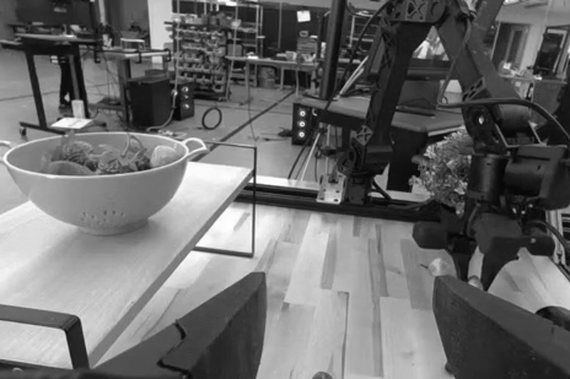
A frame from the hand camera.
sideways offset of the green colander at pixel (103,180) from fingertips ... Left: 6.9 inches
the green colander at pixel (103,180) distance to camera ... 12.0 inches
